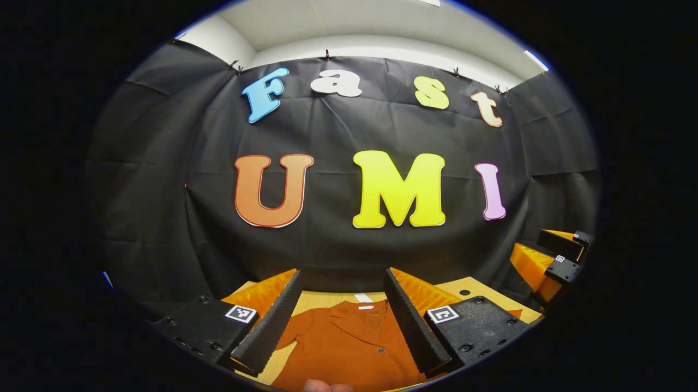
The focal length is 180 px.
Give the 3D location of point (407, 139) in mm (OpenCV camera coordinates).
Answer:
(239, -270, 637)

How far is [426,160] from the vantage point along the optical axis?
62.3 cm

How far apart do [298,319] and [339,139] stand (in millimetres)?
745

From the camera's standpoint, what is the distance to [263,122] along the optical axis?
63.2 centimetres

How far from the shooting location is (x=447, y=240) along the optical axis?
608 mm

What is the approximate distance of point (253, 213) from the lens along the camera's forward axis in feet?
1.98

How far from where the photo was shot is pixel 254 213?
60.3cm

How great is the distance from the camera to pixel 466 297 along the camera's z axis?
1.582ft

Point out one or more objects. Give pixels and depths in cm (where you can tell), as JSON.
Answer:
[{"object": "rust-orange garment", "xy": [343, 348]}, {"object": "wooden table", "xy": [328, 299], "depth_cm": 57.9}]

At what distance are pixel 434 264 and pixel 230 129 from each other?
3.736 ft

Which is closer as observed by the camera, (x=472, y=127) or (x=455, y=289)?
(x=455, y=289)

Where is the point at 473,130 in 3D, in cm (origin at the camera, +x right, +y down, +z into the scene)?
(64.0, -39.7, 65.6)

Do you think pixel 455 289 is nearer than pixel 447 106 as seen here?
Yes

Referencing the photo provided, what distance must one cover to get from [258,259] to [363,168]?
0.59 meters

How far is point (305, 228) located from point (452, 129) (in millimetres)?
816

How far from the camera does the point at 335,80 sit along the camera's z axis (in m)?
0.65

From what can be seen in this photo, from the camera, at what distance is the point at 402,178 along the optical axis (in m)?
0.62
